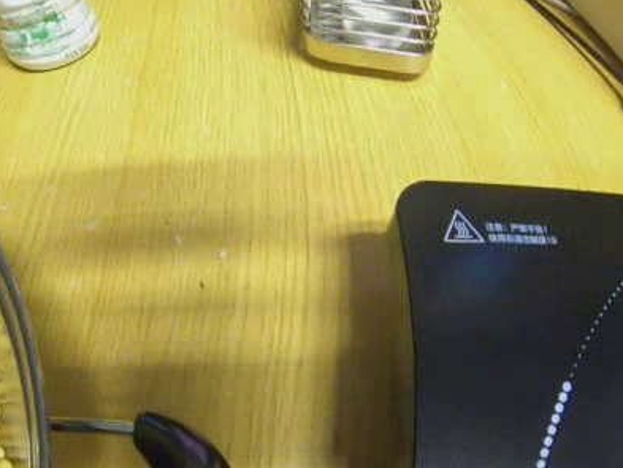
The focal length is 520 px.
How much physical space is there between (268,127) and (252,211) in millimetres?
60

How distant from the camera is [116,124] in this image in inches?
9.95

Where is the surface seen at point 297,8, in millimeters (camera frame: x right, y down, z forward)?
(6, -177, 335)

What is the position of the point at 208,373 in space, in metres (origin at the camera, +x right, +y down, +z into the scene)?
(-0.036, 0.058, 0.180)

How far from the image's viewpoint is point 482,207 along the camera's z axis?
0.172m

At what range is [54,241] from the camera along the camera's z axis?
0.675 feet

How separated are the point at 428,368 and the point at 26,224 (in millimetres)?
187

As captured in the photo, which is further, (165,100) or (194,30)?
(194,30)

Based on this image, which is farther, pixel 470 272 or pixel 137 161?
pixel 137 161

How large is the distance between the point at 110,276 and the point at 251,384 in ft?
0.256

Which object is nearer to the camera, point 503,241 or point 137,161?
point 503,241

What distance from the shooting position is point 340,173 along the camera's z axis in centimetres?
24.3

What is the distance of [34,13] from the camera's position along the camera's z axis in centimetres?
24.4

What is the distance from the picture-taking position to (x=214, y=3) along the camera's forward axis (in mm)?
335

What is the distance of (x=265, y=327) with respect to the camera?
0.193 metres

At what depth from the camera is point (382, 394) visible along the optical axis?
18.3cm

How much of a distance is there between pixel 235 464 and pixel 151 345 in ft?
0.201
